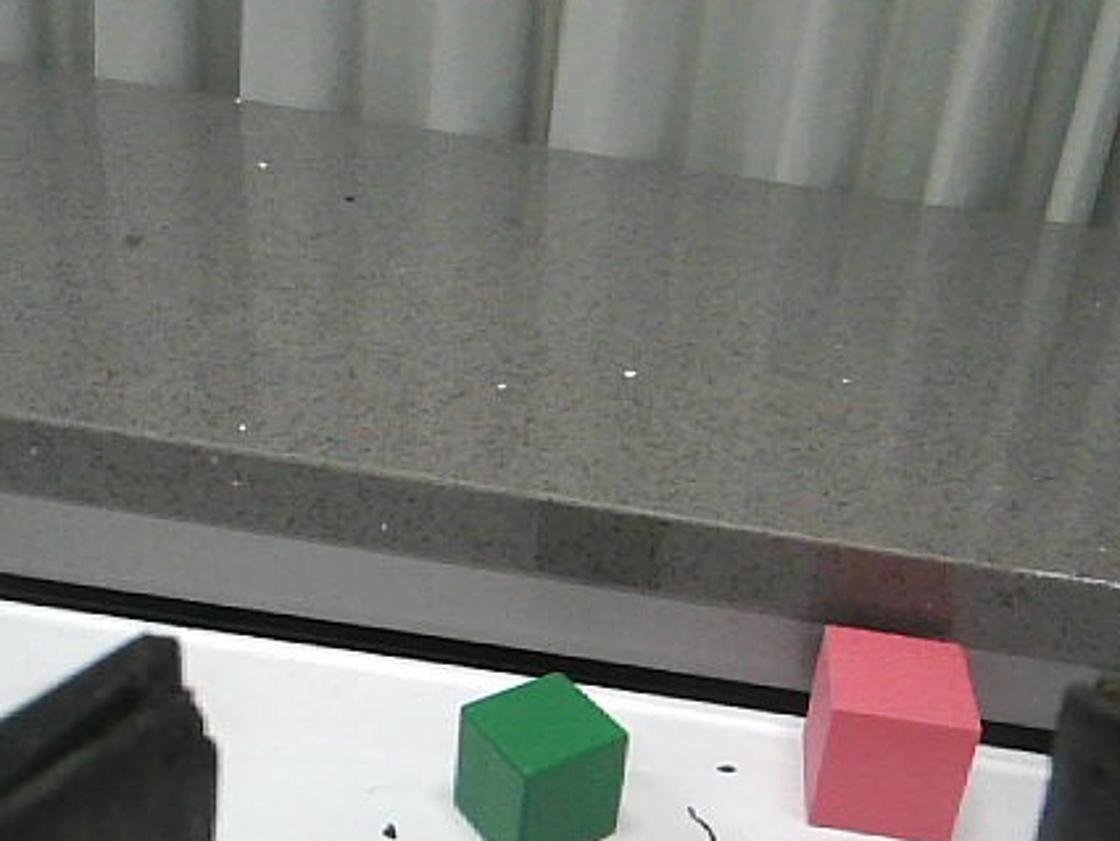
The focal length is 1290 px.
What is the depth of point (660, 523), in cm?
56.4
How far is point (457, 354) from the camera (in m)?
0.693
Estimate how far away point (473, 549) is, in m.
0.579
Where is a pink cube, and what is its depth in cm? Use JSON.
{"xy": [892, 721], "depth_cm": 50.8}
